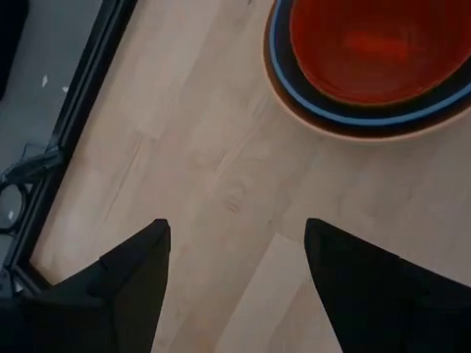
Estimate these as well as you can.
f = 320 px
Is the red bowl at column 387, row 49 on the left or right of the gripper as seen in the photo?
right
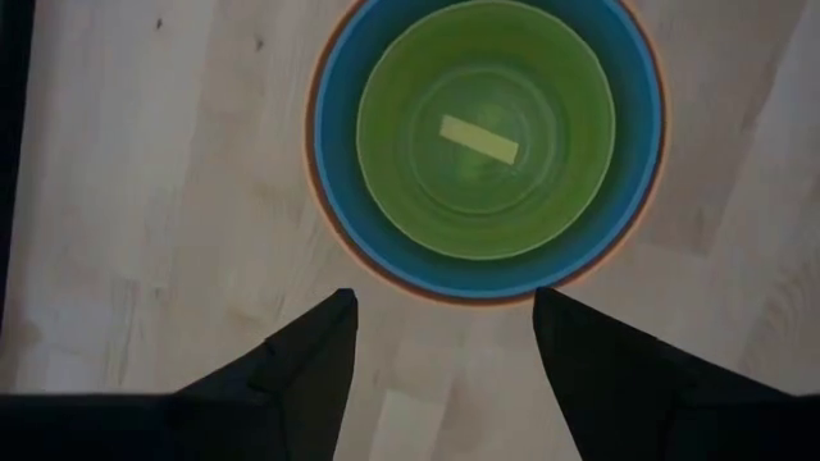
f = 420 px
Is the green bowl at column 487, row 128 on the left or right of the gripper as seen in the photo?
right
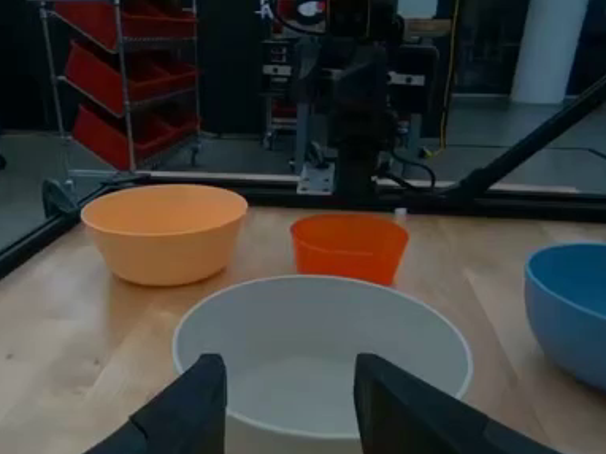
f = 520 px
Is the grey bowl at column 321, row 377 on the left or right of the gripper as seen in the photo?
right
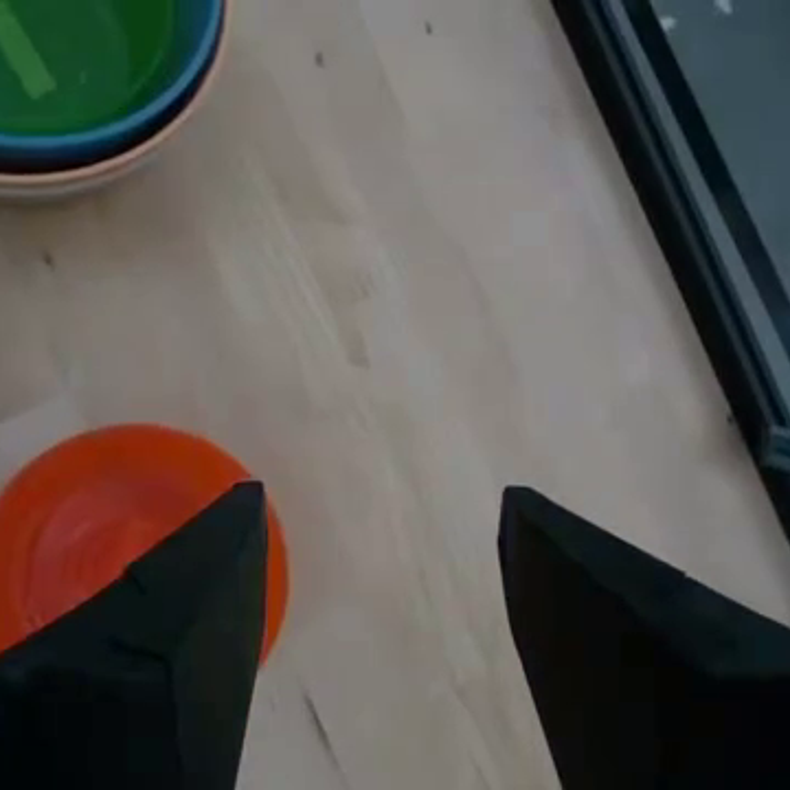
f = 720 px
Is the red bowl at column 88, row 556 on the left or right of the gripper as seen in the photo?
left
